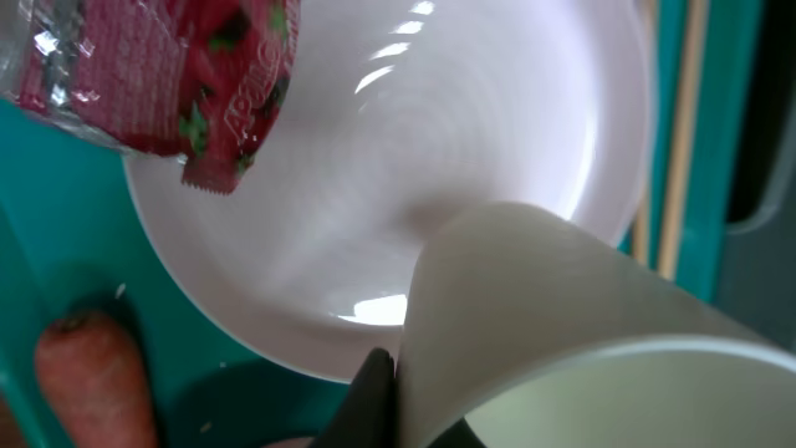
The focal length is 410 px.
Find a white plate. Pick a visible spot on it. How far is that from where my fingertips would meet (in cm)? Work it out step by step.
Where the fingertips would meet: at (395, 368), depth ≈ 9.5 cm
White plate: at (468, 101), depth ≈ 15.5 cm
Ahead = object depth - fingertip depth = 15.5 - 9.5 = 6.0 cm
Right of the fingertips ≈ 2.8 cm
Down from the fingertips ≈ -8.1 cm
Straight-line distance = √(ahead² + right² + down²) = √(6.0² + 2.8² + (-8.1)²) = 10.5 cm
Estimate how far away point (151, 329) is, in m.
0.163
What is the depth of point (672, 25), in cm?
16.5
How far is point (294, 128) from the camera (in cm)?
14.6
